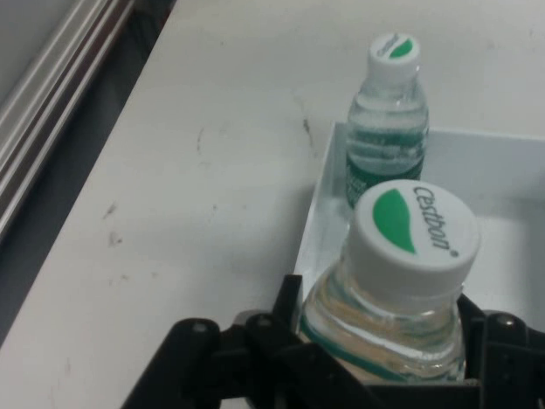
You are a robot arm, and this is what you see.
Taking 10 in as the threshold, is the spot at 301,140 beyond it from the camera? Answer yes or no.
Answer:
yes
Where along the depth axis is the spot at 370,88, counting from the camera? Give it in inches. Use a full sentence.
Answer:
From where the picture was taken, the spot at 370,88 is about 13.8 in away.
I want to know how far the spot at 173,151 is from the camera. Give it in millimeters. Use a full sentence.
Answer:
Seen from the camera, the spot at 173,151 lies at a depth of 555 mm.
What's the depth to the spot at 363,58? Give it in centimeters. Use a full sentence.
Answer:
The camera is separated from the spot at 363,58 by 61.0 cm.
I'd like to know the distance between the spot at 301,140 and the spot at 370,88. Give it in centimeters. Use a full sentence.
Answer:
The actual distance between the spot at 301,140 and the spot at 370,88 is close to 19.8 cm.
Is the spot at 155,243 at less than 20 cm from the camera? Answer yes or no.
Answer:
no
